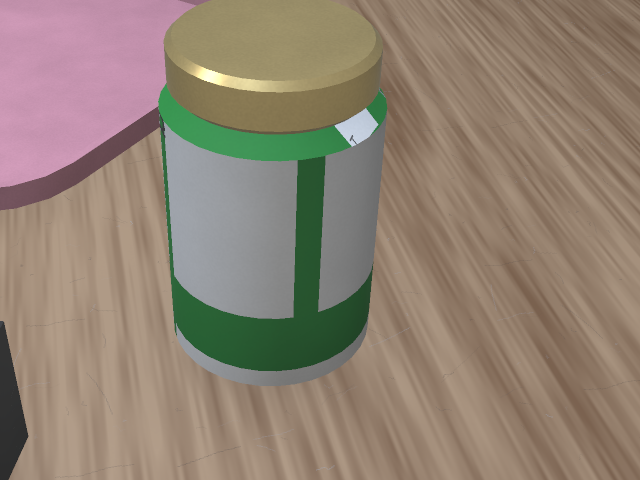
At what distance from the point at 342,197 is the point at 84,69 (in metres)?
0.238

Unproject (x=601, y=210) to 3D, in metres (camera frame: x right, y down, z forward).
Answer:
(0.111, -0.012, 0.380)

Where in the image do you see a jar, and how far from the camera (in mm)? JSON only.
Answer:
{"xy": [272, 184], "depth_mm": 245}

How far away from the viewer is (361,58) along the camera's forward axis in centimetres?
24.4

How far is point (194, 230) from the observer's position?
26.3 cm

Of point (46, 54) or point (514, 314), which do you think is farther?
point (46, 54)

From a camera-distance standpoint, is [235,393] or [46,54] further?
[46,54]

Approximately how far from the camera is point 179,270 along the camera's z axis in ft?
0.919

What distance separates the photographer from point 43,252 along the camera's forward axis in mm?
346

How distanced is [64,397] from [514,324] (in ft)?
0.484

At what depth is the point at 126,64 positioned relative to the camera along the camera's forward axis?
458 millimetres

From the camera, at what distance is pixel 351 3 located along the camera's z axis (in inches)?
20.95

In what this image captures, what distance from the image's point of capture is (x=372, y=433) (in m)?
0.283

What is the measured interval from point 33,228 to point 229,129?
0.468 ft

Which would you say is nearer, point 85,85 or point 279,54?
point 279,54

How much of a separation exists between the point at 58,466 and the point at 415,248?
0.496 feet

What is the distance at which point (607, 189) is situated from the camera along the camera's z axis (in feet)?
1.287

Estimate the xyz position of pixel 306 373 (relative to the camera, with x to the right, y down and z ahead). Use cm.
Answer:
(-0.4, 4.0, 28.9)
